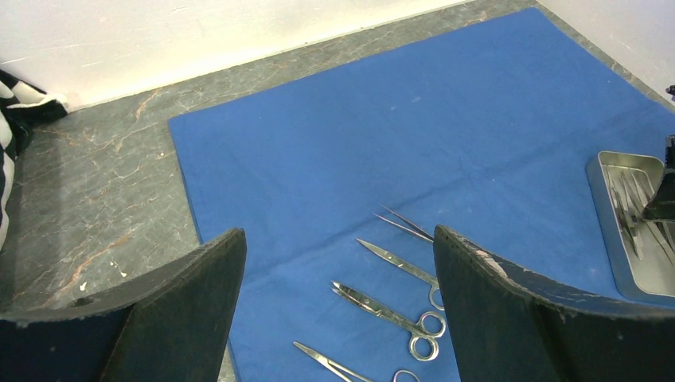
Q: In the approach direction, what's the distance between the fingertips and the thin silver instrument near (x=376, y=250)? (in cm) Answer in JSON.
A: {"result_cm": 13.5}
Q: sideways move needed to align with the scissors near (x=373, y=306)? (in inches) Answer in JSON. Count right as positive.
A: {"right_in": 1.5}
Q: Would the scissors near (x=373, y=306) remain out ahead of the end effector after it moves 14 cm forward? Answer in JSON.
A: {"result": false}
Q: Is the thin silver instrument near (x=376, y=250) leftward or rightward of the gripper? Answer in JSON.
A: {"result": "right"}
